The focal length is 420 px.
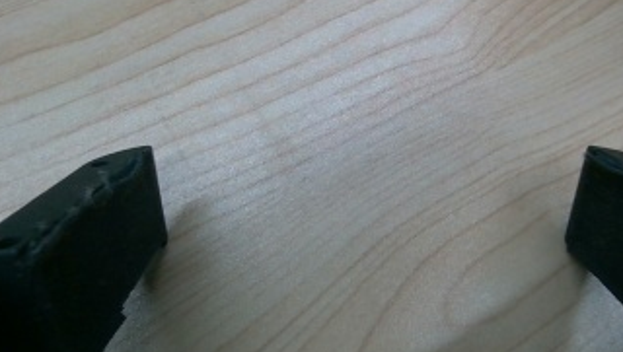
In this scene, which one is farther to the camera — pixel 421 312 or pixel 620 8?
pixel 620 8

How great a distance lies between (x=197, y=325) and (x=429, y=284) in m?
0.049

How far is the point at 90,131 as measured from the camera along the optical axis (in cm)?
10.7

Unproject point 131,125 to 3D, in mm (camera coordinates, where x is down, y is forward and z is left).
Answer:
(-13, 107, 44)

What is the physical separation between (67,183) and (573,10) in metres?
0.133

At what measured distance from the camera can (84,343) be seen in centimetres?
6.4

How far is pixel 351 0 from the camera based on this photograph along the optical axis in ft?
0.392

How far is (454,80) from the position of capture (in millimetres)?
108

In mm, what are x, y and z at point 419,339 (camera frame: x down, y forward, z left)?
(34, 86, -22)

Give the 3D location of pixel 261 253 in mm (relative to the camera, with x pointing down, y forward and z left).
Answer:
(17, 94, 11)

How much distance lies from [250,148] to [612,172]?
7.5cm

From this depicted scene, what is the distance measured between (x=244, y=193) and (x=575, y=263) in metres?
0.076

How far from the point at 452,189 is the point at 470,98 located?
2.6 cm

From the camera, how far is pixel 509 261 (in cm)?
9.1

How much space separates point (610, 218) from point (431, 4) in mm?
76

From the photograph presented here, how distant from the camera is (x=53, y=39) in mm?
118

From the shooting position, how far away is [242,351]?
0.284ft

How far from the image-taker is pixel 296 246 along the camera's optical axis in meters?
0.094

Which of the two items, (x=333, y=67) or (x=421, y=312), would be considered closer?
(x=421, y=312)

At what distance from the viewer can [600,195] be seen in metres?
0.073
